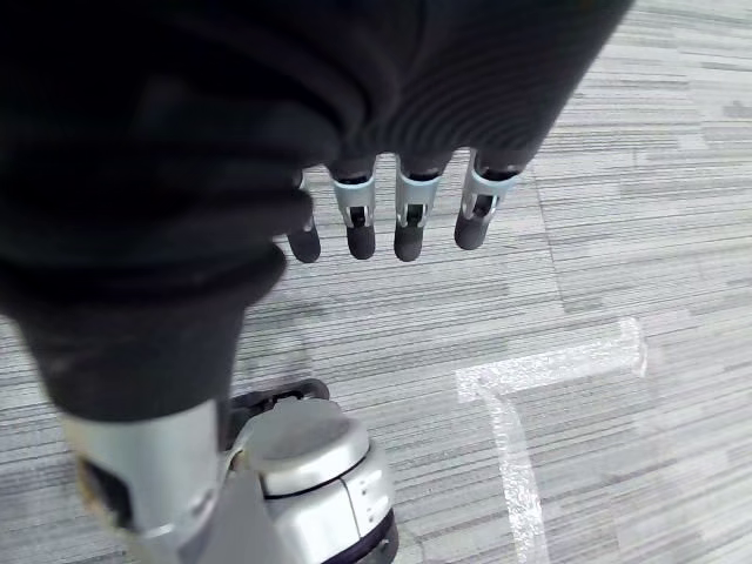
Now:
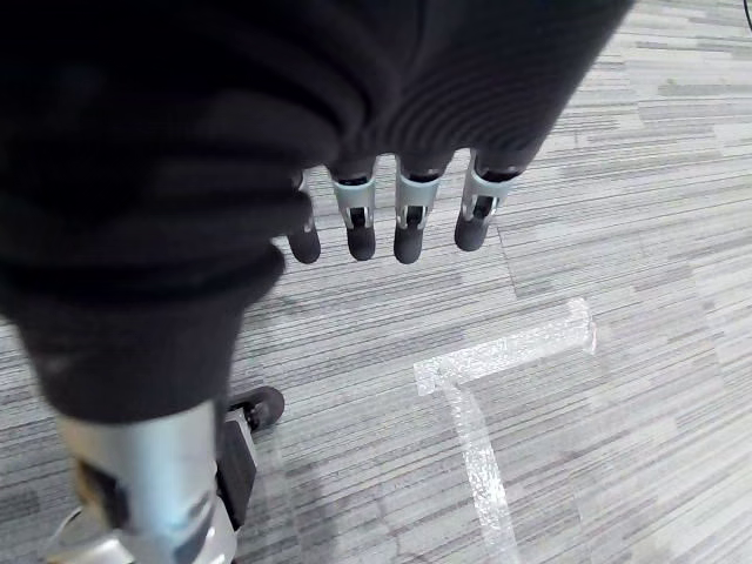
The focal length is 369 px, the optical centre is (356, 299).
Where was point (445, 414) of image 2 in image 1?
[485, 423]
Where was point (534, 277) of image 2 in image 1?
[584, 293]
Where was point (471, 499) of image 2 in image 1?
[506, 513]
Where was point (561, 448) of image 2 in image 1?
[603, 470]
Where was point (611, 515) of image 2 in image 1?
[652, 545]
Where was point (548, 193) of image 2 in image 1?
[603, 209]
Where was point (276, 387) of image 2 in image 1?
[323, 380]
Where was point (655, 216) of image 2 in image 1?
[715, 239]
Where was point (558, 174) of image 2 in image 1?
[614, 191]
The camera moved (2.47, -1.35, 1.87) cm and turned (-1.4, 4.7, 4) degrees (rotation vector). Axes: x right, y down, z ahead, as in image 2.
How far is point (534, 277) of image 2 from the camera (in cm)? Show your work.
Match in image 1: (584, 293)
Lens distortion: small
With the camera's turn undone = (584, 293) rotated by (1.4, -4.7, -4) degrees = (543, 270)
Shift in x = 543 - 534 = 9 px, too small to triangulate
Estimated depth ≈ 66.6 cm
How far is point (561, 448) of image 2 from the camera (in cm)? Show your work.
Match in image 1: (603, 470)
Lens distortion: small
With the camera's turn undone = (603, 470) rotated by (1.4, -4.7, -4) degrees = (569, 436)
Shift in y = 436 - 448 = -12 px
Pixels from centre = 436 - 299 = 137 px
Depth = (focal length * move down - pixels from centre * move ahead) / shift = (369 * (-1.35) - 137 * 1.87) / (-12) = (-498.15 - 256.19) / (-12) = -754.34 / (-12) = 62.9 cm
